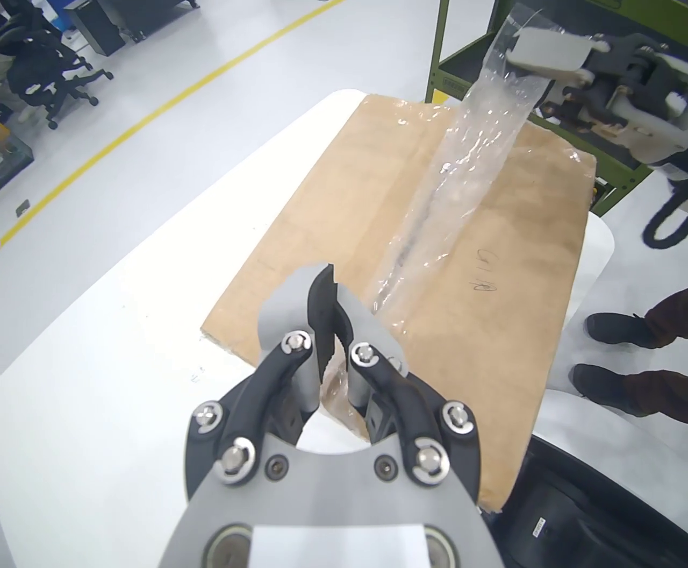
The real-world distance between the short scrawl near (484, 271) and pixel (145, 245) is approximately 21.0 inches.
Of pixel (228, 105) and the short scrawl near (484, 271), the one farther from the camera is pixel (228, 105).
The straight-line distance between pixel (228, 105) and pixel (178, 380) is 75.3 inches.
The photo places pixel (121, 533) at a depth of 11.6 inches.
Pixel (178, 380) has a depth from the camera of 14.2 inches.
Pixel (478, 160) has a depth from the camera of 8.4 inches.
